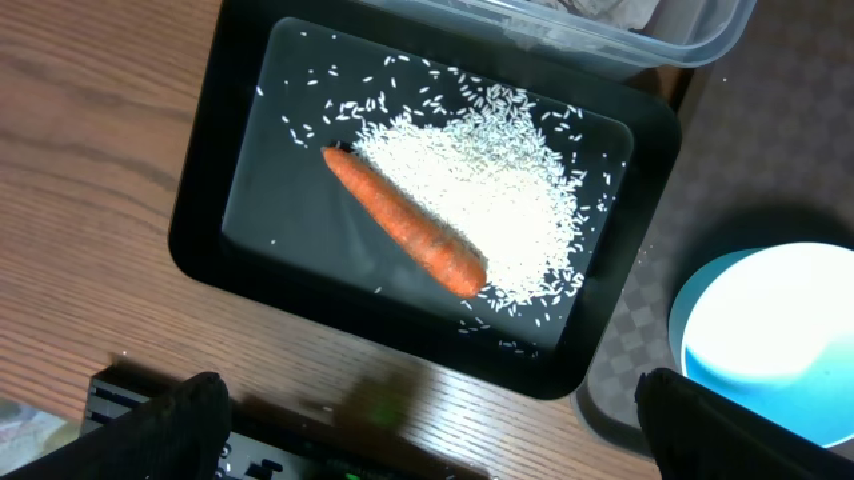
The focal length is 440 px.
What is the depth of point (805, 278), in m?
0.263
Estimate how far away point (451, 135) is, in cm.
27.9
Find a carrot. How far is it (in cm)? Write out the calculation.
Location: (434, 247)
Edges: (326, 148), (479, 289)
Span in the image = √((479 - 326)² + (289 - 148)²) = 208 px
Physical span ≈ 13.3 cm
Depth = focal length × physical span / span in the image = 440 × 13.3 / 208 = 28.1 cm
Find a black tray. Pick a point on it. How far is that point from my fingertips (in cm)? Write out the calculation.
Where the fingertips would meet: at (425, 394), depth ≈ 9.5 cm
Black tray: at (227, 254), depth ≈ 30.4 cm
Forward = object depth - fingertip depth = 30.4 - 9.5 = 20.9 cm
Right of the fingertips ≈ -14.2 cm
Down from the fingertips ≈ -2.4 cm
Total distance = √(forward² + right² + down²) = √(20.9² + (-14.2)² + (-2.4)²) = 25.4 cm
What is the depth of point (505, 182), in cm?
28.0
